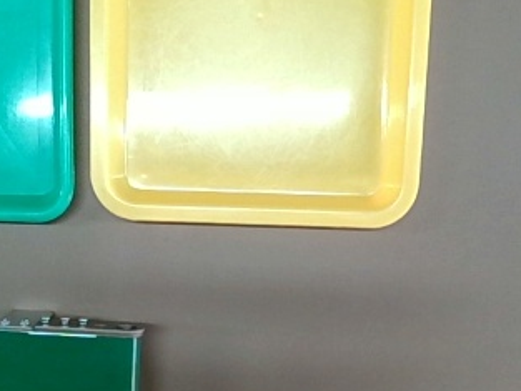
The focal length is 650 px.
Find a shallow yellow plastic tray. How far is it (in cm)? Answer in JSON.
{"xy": [263, 4], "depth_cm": 52.1}
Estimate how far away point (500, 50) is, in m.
0.532
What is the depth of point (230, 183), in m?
0.543
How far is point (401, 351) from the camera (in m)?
0.567
